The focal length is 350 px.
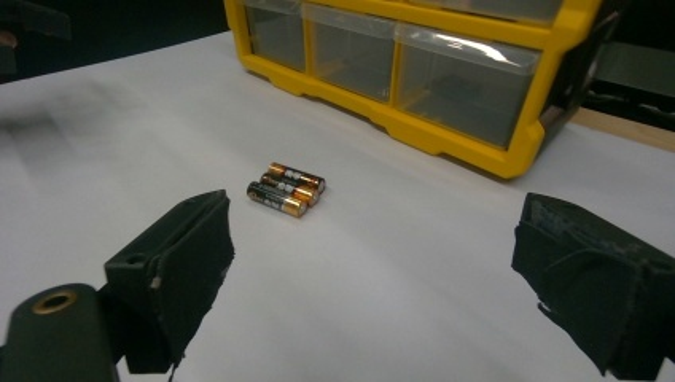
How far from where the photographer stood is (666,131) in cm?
35.0

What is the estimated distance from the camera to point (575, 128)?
14.11 inches

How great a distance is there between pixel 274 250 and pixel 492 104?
7.91 inches

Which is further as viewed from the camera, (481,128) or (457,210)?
(481,128)

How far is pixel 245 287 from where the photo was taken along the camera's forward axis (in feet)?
0.710

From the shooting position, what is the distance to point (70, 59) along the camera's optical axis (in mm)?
574

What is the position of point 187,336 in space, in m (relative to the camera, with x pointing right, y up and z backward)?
(-0.031, -0.030, -0.072)

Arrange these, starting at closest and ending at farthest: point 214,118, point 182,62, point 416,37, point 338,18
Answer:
point 416,37 → point 338,18 → point 214,118 → point 182,62

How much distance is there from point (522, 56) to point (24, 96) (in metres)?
0.573

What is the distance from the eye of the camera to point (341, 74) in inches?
14.75

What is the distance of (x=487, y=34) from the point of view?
0.247m

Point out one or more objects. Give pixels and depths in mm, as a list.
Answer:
- batteries (285, 190): 271 mm
- organiser (446, 132): 310 mm

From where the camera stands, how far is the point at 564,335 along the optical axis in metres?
0.189

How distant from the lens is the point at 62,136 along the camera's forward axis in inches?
14.33

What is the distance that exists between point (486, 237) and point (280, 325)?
15.2 centimetres

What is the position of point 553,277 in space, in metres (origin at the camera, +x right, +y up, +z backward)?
(0.049, -0.020, -0.078)

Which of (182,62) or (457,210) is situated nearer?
(457,210)

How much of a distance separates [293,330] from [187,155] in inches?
8.46
